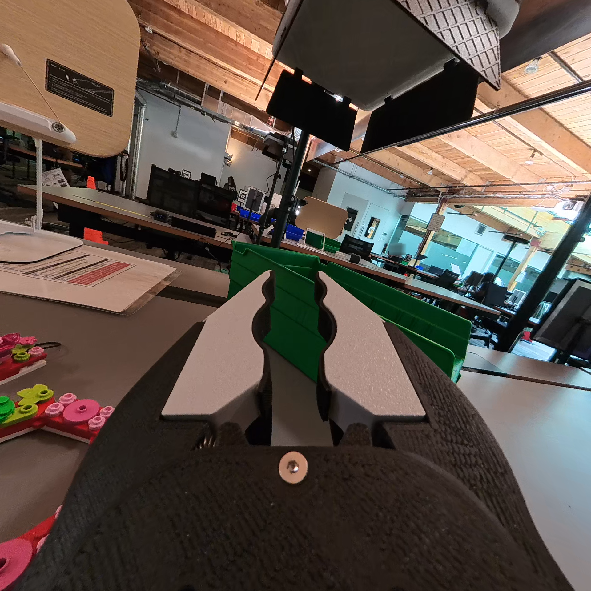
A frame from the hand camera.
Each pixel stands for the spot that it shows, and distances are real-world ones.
Any idea how far the point at (x=246, y=521) is from the point at (x=194, y=239)? Answer: 1700 millimeters
Which is closer to where the photo was taken from, the point at (x=379, y=386) or the point at (x=194, y=239)? Answer: the point at (x=379, y=386)
What's the range from the camera to the point at (x=194, y=272)? Answer: 485 millimeters
What's the z-distance of the point at (x=246, y=521) from the camera? Answer: 43 millimeters
